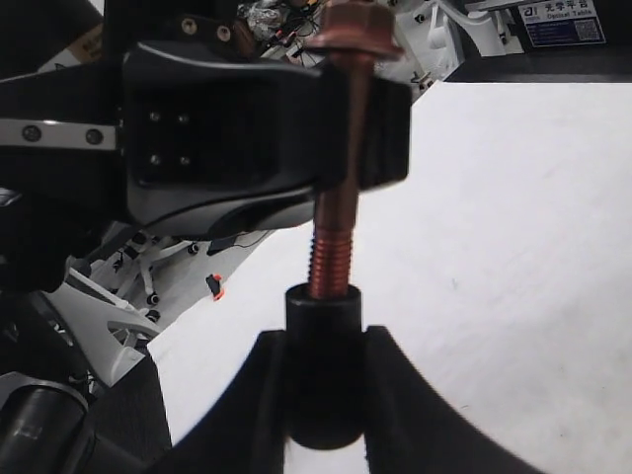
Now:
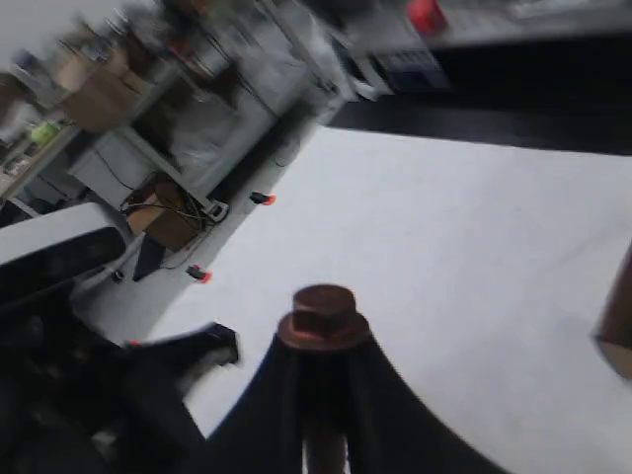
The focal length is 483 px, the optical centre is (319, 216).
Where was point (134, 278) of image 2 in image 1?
[208, 253]
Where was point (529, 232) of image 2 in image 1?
out of view
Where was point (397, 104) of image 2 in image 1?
[533, 56]
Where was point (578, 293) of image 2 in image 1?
out of view
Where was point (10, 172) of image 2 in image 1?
hidden
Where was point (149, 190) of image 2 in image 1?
hidden
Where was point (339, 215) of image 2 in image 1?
[458, 162]
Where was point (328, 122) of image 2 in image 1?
[445, 79]
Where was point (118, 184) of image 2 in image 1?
hidden
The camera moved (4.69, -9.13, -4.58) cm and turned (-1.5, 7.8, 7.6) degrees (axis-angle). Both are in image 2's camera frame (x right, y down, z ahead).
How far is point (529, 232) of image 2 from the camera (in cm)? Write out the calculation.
Match in image 1: out of view, so can't triangulate
Depth ~ 43.7 cm
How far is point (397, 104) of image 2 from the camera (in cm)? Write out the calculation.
Match in image 1: (533, 56)
Lens distortion: small
Without the rotation = (533, 56) rotated by (1.5, -7.8, -7.6) degrees = (438, 28)
Disparity in y = 28 - 104 = -76 px
Pixels from centre = 28 - 216 = -188 px
Depth = (focal length * move down - pixels from centre * move ahead) / disparity = (483 * (-9.13) - (-188) * (-4.58)) / (-76) = (-4409.79 - 861.04) / (-76) = -5270.83 / (-76) = 69.4 cm
